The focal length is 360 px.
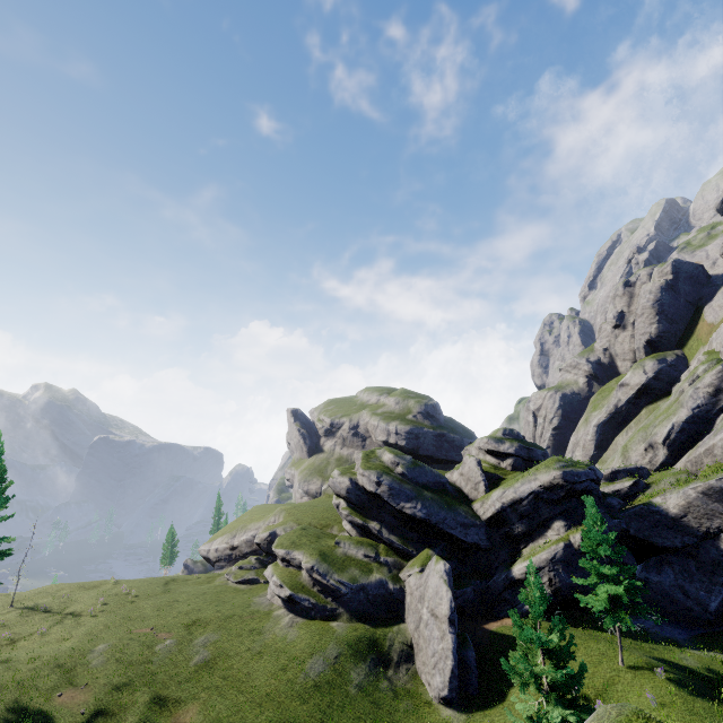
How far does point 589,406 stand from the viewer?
225ft

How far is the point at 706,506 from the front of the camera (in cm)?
3136

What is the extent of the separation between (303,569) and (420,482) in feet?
49.3

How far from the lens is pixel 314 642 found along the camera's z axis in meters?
29.9

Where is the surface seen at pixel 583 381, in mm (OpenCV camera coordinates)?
(45249, 4030, 73688)

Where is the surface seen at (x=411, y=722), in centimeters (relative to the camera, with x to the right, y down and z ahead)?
(342, 2452, 2456)

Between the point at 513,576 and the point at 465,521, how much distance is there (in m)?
5.93

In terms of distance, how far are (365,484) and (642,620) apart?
27.4 m

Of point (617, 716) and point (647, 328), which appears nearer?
point (617, 716)

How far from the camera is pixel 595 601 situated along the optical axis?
2425cm

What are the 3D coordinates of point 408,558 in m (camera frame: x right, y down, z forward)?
(4.93, 20.74, 38.03)

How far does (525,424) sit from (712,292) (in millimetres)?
41424

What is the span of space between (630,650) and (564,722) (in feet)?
57.2

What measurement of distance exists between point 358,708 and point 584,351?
248 ft

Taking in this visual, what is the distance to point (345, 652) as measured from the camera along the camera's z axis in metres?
29.1

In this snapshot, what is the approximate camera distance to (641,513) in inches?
1312

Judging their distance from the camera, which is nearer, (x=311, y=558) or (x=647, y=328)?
(x=311, y=558)

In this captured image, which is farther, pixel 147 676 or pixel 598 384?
pixel 598 384

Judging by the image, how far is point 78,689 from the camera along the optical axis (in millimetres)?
24266

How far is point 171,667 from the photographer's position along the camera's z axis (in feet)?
90.1

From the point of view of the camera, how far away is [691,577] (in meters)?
30.9

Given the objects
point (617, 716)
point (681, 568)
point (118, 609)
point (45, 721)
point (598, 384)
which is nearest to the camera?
point (617, 716)

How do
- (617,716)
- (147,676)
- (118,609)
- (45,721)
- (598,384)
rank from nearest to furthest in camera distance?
1. (617,716)
2. (45,721)
3. (147,676)
4. (118,609)
5. (598,384)
